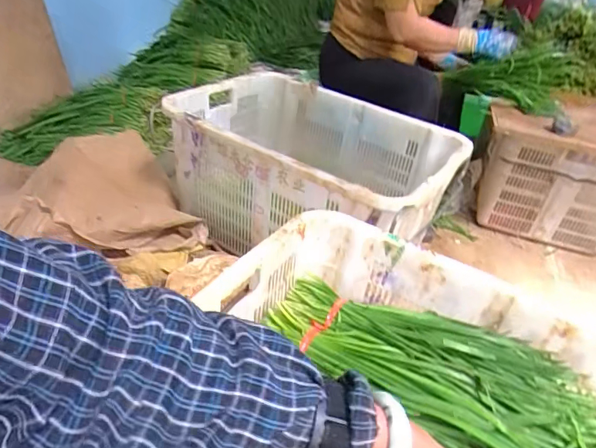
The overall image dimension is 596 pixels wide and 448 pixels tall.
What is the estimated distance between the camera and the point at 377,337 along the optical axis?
672 millimetres

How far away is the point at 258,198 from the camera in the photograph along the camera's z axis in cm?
99.0

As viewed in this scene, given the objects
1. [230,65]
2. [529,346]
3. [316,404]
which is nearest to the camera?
[316,404]

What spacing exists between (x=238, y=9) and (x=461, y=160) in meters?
1.066

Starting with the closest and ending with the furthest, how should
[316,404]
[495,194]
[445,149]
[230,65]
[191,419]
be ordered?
[191,419]
[316,404]
[445,149]
[495,194]
[230,65]

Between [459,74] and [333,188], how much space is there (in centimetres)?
67.1

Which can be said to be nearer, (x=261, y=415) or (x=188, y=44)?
(x=261, y=415)

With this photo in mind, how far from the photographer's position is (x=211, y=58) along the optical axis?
1464 millimetres

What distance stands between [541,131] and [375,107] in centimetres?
42.1

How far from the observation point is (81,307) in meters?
0.247

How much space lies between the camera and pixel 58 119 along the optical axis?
55.97 inches

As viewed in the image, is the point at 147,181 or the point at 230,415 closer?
the point at 230,415

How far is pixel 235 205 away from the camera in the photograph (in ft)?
3.473

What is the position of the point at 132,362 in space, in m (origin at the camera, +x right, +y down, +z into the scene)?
(-0.091, 0.076, 0.255)

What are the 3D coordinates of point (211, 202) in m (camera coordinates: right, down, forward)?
(-0.205, -0.051, 1.104)

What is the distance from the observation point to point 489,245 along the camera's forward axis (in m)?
1.295

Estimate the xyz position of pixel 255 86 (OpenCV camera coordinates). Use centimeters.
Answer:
(-10.2, -33.1, 112.0)

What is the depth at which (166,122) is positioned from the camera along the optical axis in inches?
55.45

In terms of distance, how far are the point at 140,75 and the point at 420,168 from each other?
40.76 inches

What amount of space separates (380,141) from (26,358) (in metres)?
1.065

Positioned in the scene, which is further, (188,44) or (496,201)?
(188,44)

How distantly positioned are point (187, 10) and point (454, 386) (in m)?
1.714

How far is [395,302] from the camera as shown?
0.763 m
